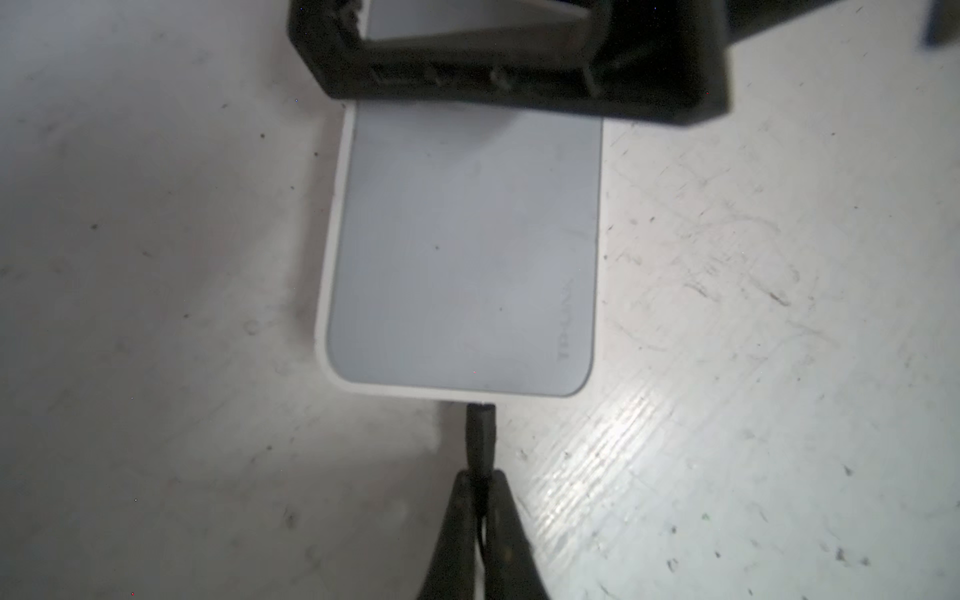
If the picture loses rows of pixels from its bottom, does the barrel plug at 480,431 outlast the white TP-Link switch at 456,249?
no

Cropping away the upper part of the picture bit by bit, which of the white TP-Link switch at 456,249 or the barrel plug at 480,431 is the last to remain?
the barrel plug

